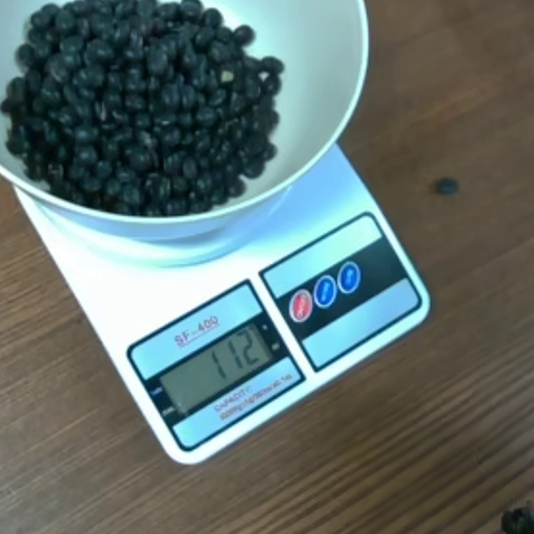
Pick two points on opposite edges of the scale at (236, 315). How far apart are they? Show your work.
Actual size ≈ 15.0 cm
Edge pixels: (99, 332), (361, 181)
Size in pixels = sqrt((361 - 99)^2 + (332 - 181)^2) = 302 px
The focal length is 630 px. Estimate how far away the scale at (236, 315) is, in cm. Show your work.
Depth = focal length * actual size / size in pixels = 630 * 15.0 / 302 = 31.3 cm
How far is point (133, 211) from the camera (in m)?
0.27
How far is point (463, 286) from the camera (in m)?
0.34
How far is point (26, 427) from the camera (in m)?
0.29
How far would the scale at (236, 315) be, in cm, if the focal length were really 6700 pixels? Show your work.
Depth = focal length * actual size / size in pixels = 6700 * 15.0 / 302 = 332.8 cm
